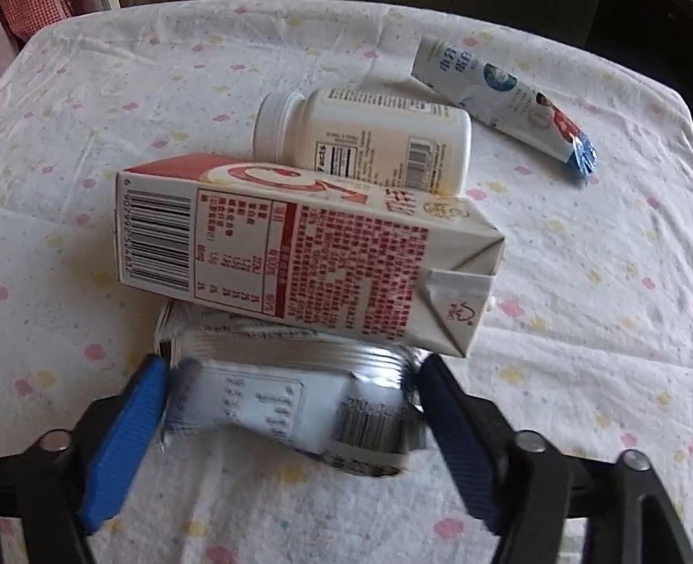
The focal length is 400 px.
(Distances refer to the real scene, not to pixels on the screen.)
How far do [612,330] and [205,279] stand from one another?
165 millimetres

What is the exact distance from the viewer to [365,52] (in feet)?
0.803

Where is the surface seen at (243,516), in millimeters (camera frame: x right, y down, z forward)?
(-30, 75, 110)

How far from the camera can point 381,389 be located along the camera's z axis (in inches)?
4.10

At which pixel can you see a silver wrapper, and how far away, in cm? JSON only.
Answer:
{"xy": [291, 398], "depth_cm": 10.1}

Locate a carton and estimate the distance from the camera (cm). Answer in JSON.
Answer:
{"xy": [296, 255], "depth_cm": 10.2}

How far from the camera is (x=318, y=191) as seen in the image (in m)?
0.108

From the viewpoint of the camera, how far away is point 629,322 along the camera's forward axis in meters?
0.152

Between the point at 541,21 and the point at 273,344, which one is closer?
the point at 273,344

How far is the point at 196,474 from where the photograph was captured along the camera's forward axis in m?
0.115

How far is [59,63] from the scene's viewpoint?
0.797 feet

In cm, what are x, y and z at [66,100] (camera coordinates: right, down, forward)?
(-20.2, -13.3, 22.0)

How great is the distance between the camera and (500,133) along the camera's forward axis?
0.209 m

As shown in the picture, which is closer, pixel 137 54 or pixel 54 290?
pixel 54 290

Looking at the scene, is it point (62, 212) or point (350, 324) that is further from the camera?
point (62, 212)

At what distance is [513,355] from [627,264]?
0.296 feet

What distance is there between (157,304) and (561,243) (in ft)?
0.590

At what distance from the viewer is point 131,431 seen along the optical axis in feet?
0.266

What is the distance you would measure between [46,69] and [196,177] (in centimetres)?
29.7
